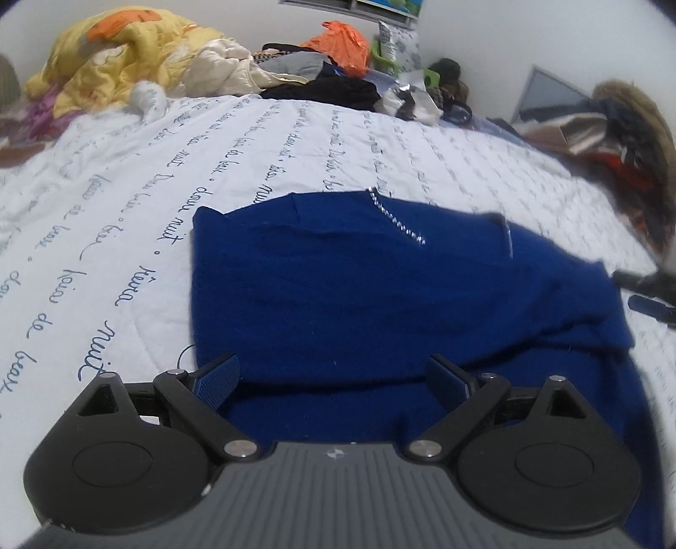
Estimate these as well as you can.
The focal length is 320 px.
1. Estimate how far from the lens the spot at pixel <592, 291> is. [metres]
That's 0.272 metres.
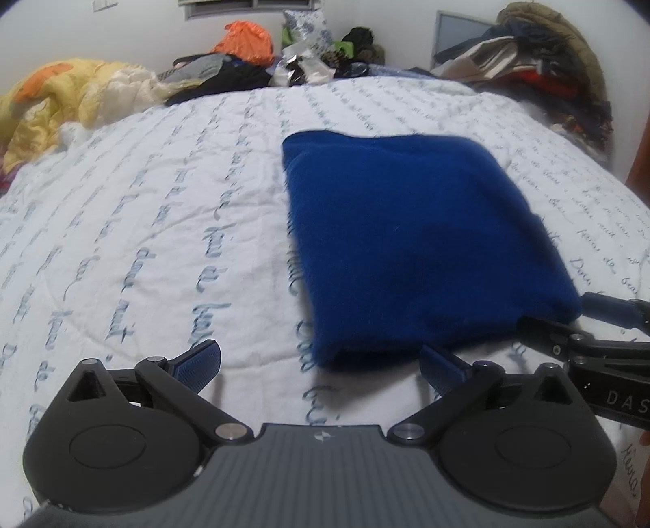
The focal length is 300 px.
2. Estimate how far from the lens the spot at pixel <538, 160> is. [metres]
That's 0.394 metres.
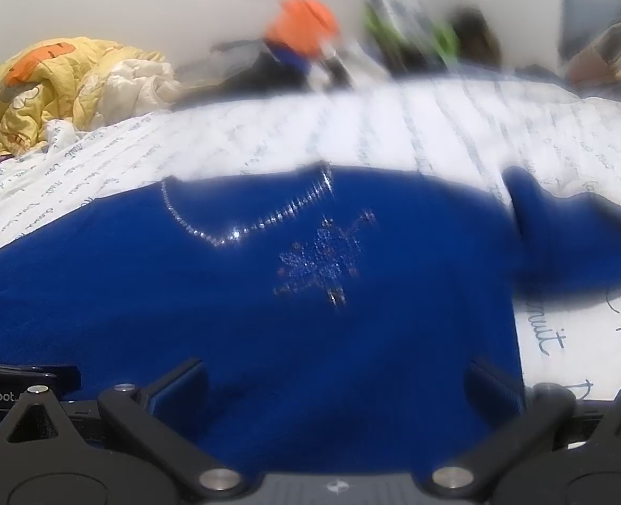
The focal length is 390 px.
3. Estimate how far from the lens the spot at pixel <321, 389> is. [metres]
That's 0.168 metres.
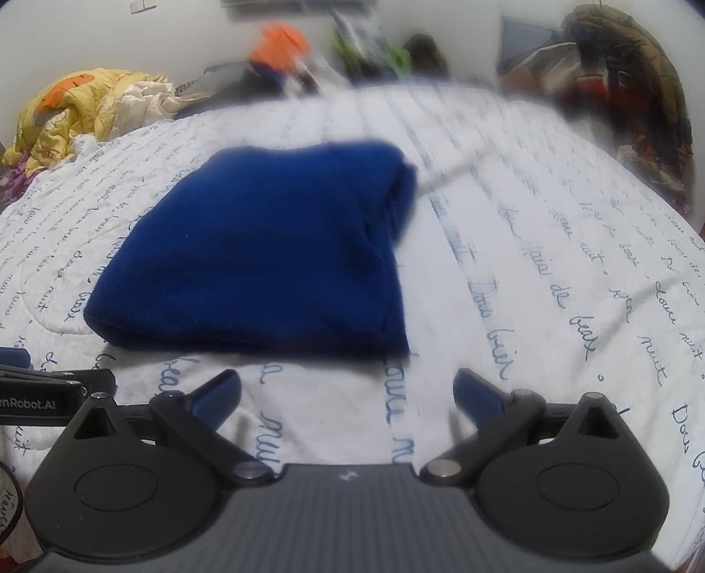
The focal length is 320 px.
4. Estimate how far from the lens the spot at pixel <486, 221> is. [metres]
That's 0.277 metres.
